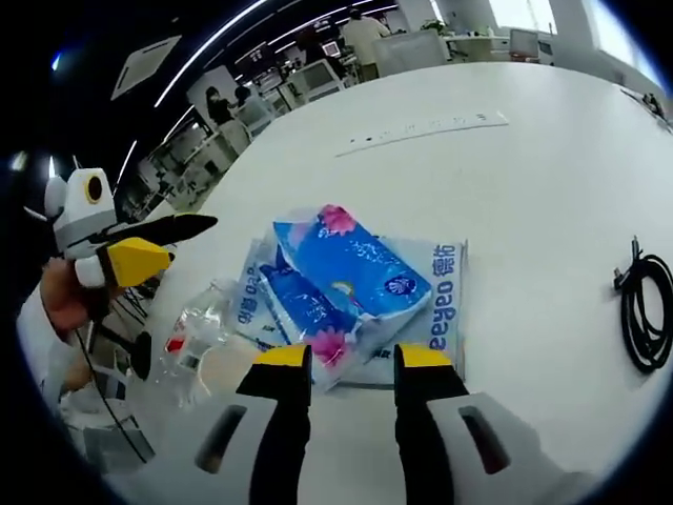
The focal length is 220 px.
The z-distance from the camera to point (304, 141) is 47 cm.
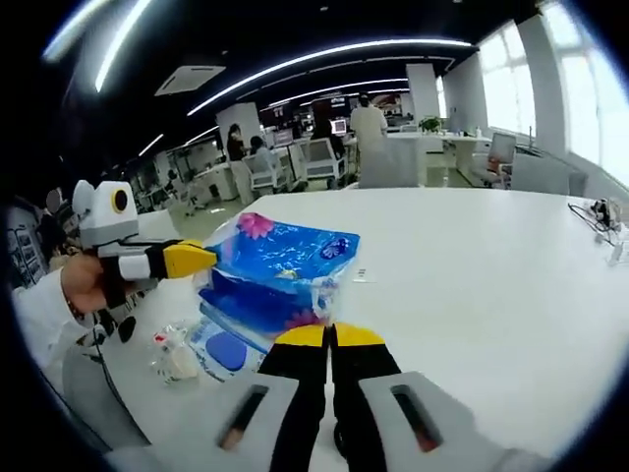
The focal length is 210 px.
The z-distance from the camera to point (488, 304) is 31 cm.
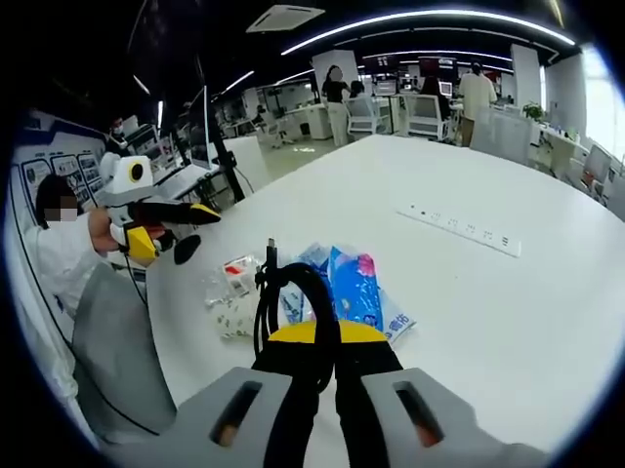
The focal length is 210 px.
The z-distance from the camera to point (327, 51) is 405 cm.
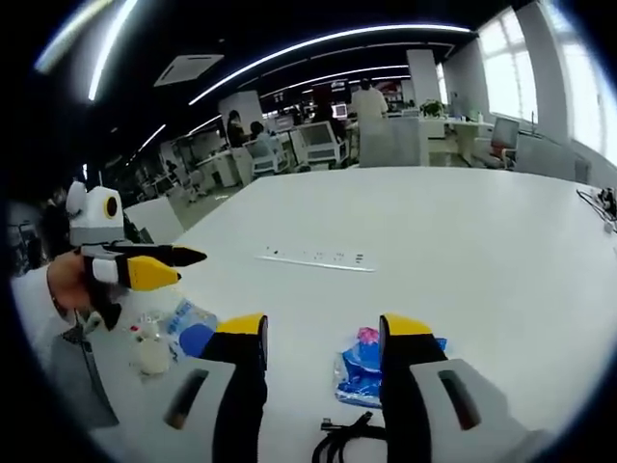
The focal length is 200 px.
The z-distance from the camera to point (229, 267) is 47 cm.
